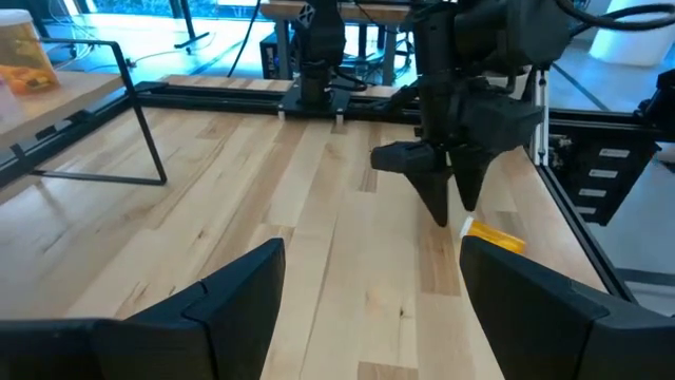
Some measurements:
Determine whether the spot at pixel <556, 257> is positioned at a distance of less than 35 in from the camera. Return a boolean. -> true
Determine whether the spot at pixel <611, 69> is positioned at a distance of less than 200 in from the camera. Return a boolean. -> true
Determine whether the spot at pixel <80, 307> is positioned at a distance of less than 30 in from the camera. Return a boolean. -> true
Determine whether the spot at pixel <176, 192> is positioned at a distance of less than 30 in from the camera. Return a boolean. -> true
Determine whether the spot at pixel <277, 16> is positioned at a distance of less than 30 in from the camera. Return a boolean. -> false
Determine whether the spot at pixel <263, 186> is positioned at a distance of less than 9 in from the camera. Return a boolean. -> false
